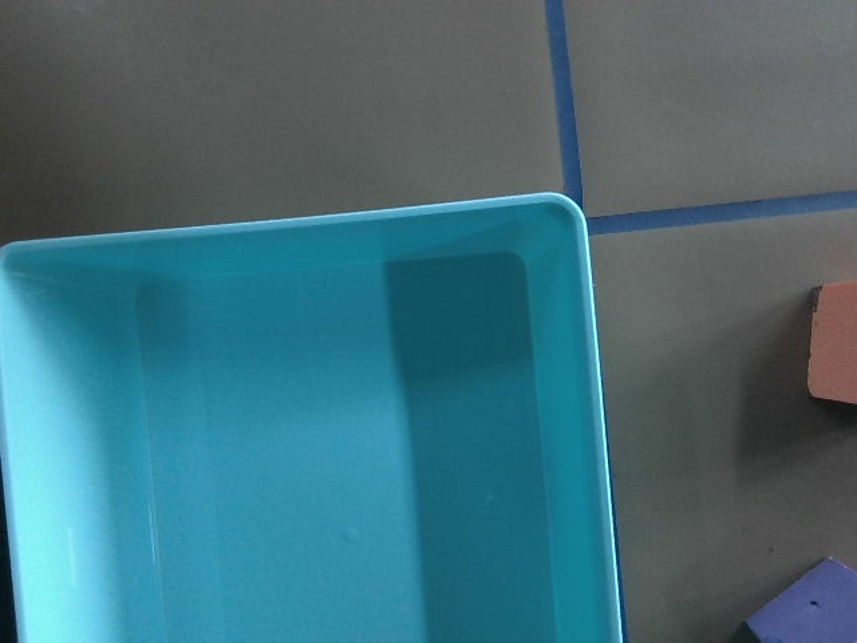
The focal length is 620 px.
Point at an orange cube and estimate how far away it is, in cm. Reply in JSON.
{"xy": [833, 342], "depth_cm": 32.4}
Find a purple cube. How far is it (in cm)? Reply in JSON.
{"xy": [804, 620], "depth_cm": 31.9}
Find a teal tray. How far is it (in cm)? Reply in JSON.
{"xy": [583, 403], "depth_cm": 26.2}
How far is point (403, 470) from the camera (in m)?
0.348
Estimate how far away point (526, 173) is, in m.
0.347
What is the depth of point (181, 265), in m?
0.310
